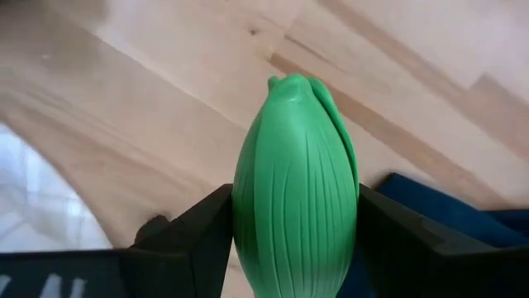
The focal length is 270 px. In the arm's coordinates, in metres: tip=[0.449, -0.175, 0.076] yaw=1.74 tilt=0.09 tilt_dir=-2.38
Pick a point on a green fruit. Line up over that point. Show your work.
Green fruit: pixel (295, 186)
Where the gripper would land: (295, 195)
Offset right in the image ≈ -0.001 m
Offset up in the image ≈ 0.015 m
Image right, in the arm's axes = (cos(yaw), sin(yaw)) = (cos(1.74), sin(1.74)) = (-0.168, 0.986)
Image up, in the arm's axes = (-sin(yaw), cos(yaw)) = (-0.986, -0.168)
Move = offset right × image right + offset up × image up = -0.001 × (-0.168, 0.986) + 0.015 × (-0.986, -0.168) = (-0.015, -0.004) m
New position = tip + move = (0.449, -0.175) + (-0.015, -0.004) = (0.434, -0.179) m
Length of the move = √((-0.015)² + (-0.004)²) = 0.016 m
Lined up already (within 0.02 m)? 0.016 < 0.02, so yes
